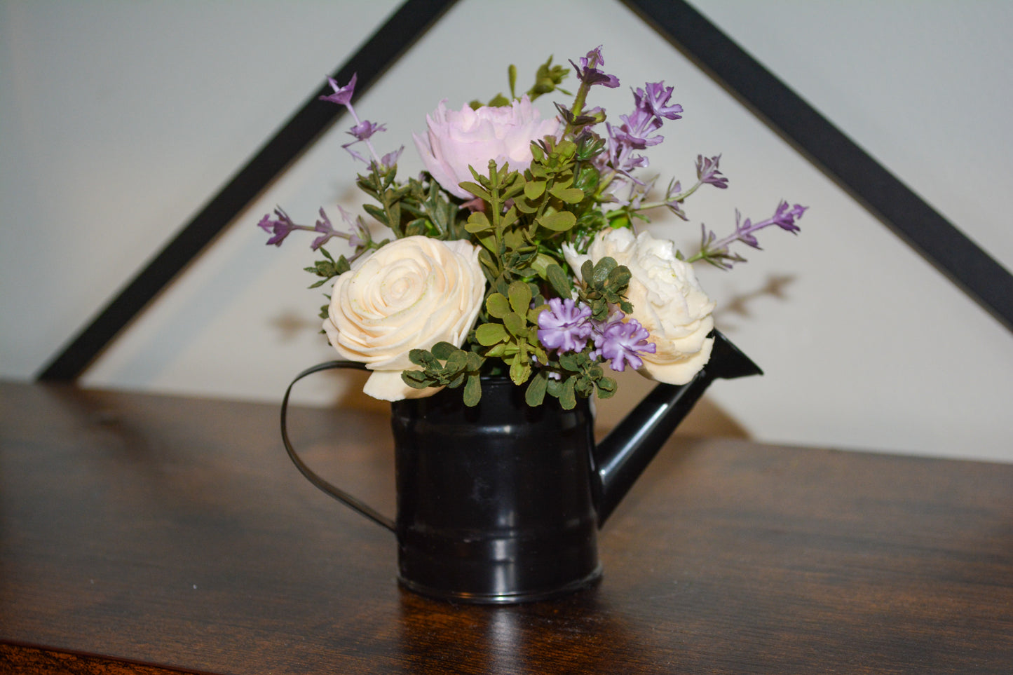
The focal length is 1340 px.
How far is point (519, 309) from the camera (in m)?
0.47
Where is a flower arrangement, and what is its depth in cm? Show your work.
Location: (523, 249)
Edge pixels: (268, 241), (803, 213)
Size in pixels = sqrt((803 - 268)**2 + (241 - 213)**2) = 536 px
Actual size ~ 19.2 cm
Depth = focal length * actual size / size in pixels = 1340 * 19.2 / 536 = 48.0 cm
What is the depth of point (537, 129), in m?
0.48
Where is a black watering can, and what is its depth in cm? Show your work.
Location: (512, 484)
Edge pixels: (366, 517), (760, 371)
Size in pixels = sqrt((760 - 366)**2 + (517 - 371)**2) = 420 px
Actual size ~ 16.3 cm
Depth = focal length * actual size / size in pixels = 1340 * 16.3 / 420 = 52.0 cm
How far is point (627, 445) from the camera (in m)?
0.55
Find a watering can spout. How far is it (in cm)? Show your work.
Location: (657, 426)
Edge pixels: (596, 495), (733, 345)
Size in pixels = sqrt((733 - 596)**2 + (495 - 345)**2) = 203 px
Actual size ~ 8.4 cm
Depth = focal length * actual size / size in pixels = 1340 * 8.4 / 203 = 55.4 cm
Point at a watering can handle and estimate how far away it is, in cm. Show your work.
Location: (308, 470)
Edge pixels: (300, 373), (391, 531)
Size in pixels = sqrt((391 - 300)**2 + (531 - 373)**2) = 182 px
Actual size ~ 7.2 cm
Depth = focal length * actual size / size in pixels = 1340 * 7.2 / 182 = 53.0 cm
